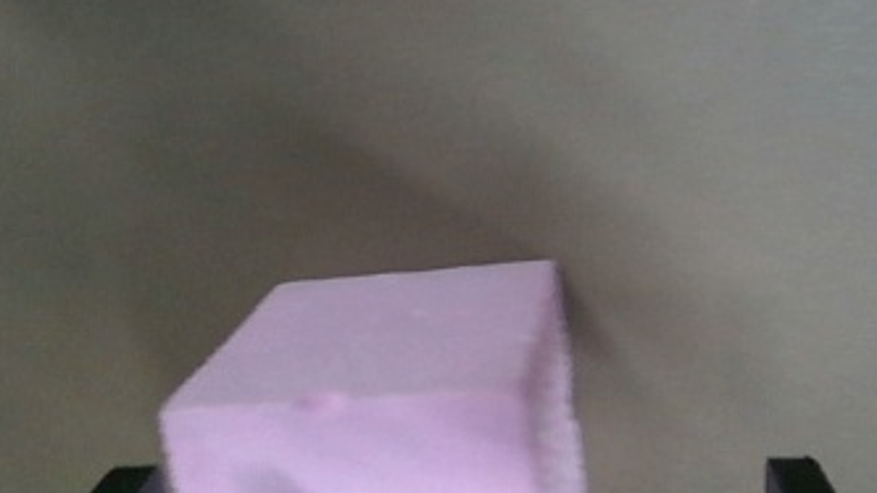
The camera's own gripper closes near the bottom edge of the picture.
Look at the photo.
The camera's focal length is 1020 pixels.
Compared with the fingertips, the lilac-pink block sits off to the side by 0.6 inches to the left.
